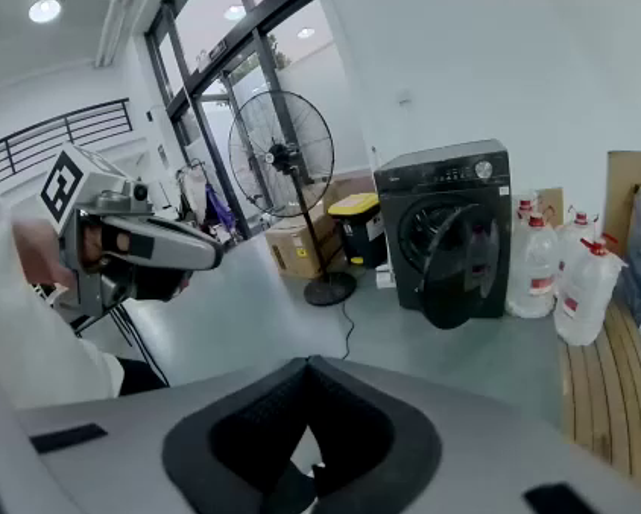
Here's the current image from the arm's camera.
1. Which one's nearer, the spot at (102, 133) or the spot at (176, 57)?
the spot at (176, 57)
2. Guess how far the spot at (239, 257) is from the lens. (Unit: cm)
approx. 294cm
3. How far away does the spot at (353, 203) sit from the point where this was shot? (Unit: cm)
approx. 176cm
